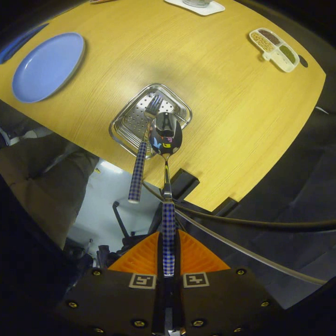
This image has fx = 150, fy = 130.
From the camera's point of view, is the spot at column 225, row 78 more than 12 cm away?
yes
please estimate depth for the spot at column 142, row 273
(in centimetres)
6.8
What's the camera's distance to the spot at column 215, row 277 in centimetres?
5.6
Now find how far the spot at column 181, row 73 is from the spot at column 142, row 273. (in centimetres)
32.5
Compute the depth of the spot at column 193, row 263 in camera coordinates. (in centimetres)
7.9
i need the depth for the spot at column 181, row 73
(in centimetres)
23.7
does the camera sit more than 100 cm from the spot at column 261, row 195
no
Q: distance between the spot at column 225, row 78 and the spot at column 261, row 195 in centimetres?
46.8
